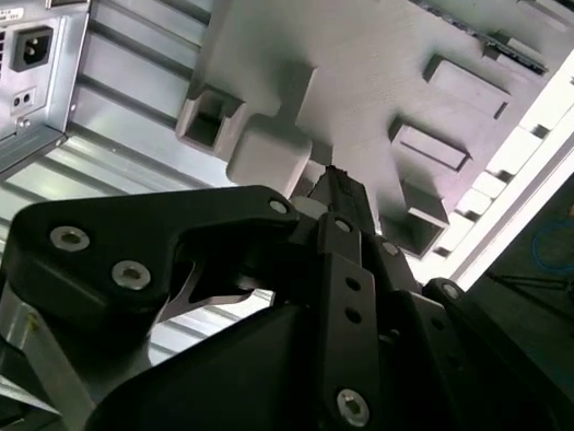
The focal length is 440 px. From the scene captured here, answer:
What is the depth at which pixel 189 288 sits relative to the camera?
10.4cm

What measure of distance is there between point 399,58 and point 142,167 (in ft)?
0.691

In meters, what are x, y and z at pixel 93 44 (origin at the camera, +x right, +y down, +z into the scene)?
(-0.134, -0.118, 0.306)

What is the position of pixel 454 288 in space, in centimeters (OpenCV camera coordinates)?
(4.9, 2.1, 12.4)

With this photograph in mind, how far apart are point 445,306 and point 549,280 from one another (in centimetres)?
127.6

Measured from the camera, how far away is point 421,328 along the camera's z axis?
9.0cm

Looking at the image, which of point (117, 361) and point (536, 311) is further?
point (536, 311)

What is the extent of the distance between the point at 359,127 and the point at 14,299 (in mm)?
261

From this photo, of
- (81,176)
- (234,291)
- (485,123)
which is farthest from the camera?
(81,176)

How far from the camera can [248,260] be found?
0.382ft

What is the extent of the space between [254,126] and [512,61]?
17.7cm

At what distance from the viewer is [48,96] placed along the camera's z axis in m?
0.315

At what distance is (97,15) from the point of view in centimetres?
29.7

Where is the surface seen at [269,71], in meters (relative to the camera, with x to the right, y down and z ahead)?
(-0.012, -0.097, 0.296)

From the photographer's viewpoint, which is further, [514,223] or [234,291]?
[514,223]

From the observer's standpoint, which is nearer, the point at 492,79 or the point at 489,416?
the point at 489,416

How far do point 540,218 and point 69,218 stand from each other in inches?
52.59

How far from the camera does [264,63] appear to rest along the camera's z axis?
294 millimetres

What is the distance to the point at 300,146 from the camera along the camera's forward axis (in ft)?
0.576

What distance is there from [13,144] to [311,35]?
20.8 centimetres

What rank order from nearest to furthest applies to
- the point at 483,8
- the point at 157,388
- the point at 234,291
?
the point at 157,388
the point at 234,291
the point at 483,8

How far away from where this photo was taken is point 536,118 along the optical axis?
0.296 m

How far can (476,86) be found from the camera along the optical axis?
275 mm
